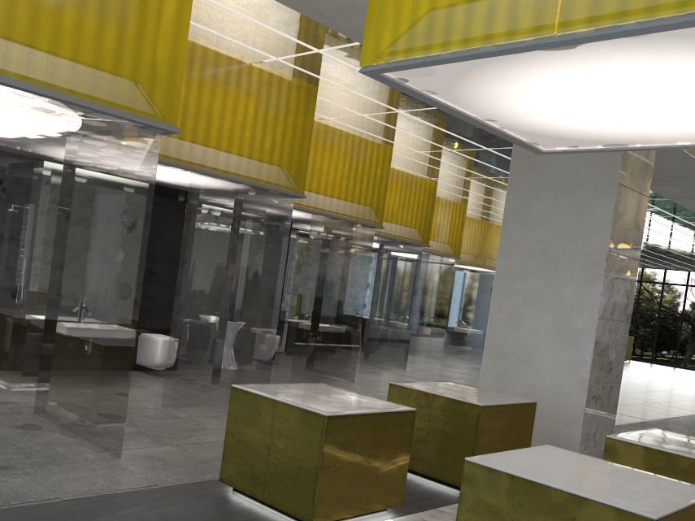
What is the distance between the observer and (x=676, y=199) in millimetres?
18788

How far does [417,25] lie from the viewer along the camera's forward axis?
5724mm

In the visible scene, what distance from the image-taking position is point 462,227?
27.5 metres

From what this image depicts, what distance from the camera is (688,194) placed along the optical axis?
59.0 feet

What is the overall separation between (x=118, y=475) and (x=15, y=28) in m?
4.70

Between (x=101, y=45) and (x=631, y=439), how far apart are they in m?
6.89

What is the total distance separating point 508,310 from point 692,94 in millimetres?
6394

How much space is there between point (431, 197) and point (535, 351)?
1122 centimetres

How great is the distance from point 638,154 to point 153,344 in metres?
8.89

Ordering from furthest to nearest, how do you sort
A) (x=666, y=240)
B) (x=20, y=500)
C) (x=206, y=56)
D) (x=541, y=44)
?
(x=666, y=240)
(x=206, y=56)
(x=20, y=500)
(x=541, y=44)

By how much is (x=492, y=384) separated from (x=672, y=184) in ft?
24.1

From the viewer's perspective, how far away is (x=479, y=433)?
8.96 m

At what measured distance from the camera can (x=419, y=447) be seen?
9.37m

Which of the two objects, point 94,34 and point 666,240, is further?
point 666,240

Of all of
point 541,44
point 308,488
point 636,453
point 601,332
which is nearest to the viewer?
point 541,44

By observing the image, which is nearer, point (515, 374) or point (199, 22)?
point (199, 22)

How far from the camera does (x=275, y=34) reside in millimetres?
10421

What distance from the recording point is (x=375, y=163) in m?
17.5

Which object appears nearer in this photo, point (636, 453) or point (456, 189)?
point (636, 453)

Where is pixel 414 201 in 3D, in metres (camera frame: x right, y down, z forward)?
(1.86, -1.75, 21.88)

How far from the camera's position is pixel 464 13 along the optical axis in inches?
216

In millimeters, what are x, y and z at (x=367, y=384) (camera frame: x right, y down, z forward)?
(443, 3070, 17683)

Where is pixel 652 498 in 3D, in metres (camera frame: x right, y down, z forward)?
(2.07, 1.69, 5.53)
